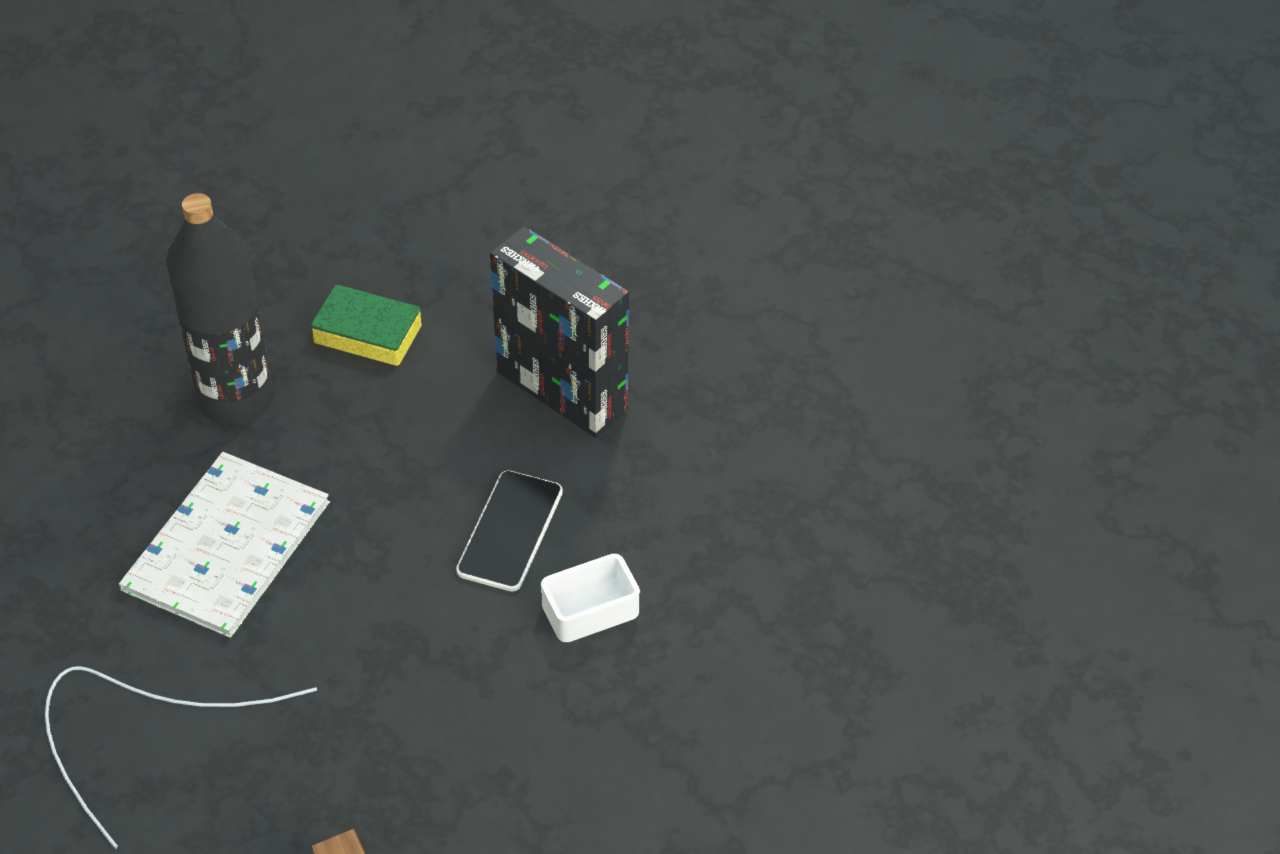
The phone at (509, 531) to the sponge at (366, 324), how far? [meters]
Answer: 0.34 metres
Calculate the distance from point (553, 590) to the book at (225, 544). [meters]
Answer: 0.37 metres
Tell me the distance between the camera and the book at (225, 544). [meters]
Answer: 2.32 metres
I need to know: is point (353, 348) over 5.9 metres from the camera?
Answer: no
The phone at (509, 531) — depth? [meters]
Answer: 2.34 metres
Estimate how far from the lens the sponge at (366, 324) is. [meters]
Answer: 2.50 metres
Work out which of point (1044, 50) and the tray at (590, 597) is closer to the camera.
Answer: the tray at (590, 597)
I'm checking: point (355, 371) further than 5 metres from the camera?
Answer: no
